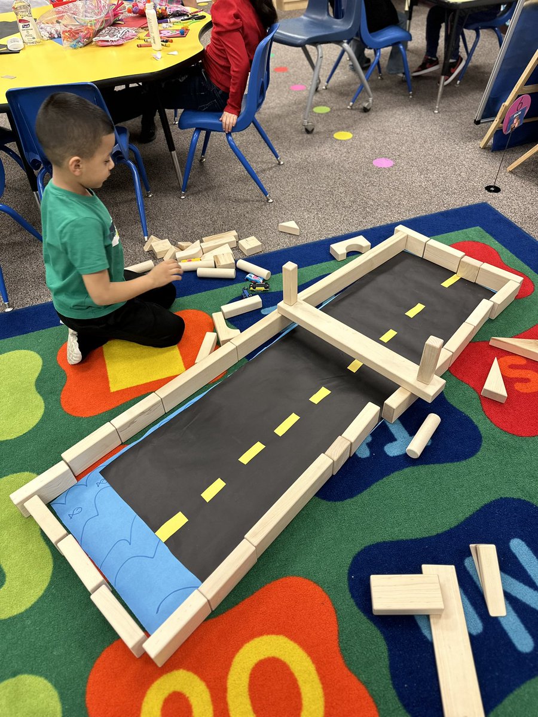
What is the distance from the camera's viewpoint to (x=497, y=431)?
1683 mm

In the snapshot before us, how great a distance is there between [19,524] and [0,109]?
74.3 inches

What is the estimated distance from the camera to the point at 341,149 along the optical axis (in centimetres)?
345

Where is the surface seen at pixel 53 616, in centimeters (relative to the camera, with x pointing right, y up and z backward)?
(-62, -74, -132)

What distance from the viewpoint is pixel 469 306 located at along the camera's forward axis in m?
2.09

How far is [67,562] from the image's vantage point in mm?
1424

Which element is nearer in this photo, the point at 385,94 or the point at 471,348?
the point at 471,348

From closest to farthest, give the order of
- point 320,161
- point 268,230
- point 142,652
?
point 142,652 → point 268,230 → point 320,161

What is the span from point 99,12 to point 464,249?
2655 millimetres

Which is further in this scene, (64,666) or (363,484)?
(363,484)

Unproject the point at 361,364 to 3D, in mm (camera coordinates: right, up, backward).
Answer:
(375, -25, -1866)

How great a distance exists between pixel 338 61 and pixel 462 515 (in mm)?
3932

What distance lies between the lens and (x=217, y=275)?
93.9 inches

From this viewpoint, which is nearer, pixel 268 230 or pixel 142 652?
pixel 142 652

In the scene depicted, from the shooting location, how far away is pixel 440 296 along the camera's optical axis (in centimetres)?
214

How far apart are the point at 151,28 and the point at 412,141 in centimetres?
198

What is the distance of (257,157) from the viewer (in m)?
3.40

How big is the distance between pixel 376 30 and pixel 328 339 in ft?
11.0

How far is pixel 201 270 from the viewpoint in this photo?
240cm

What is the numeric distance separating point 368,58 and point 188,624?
5006 mm

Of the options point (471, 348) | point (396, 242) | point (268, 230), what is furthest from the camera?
point (268, 230)

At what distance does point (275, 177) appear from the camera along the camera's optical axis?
3182 mm

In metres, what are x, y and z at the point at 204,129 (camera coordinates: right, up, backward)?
(-0.39, 1.37, -2.76)
